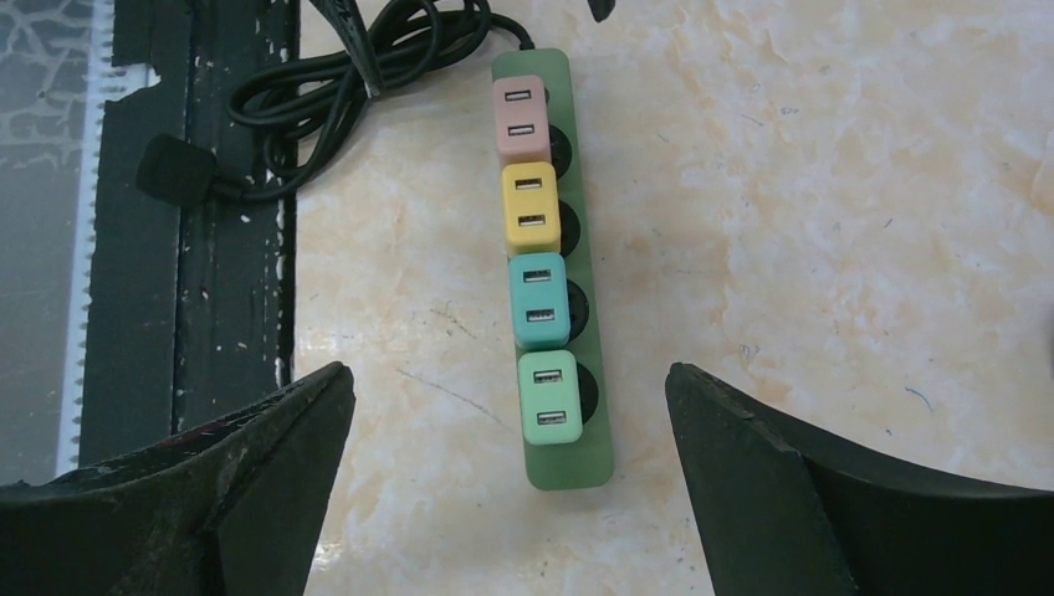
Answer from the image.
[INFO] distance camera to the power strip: 28 cm
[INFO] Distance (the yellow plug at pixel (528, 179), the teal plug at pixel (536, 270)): 4 cm
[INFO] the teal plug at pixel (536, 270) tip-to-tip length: 4 cm
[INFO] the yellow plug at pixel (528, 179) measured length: 4 cm
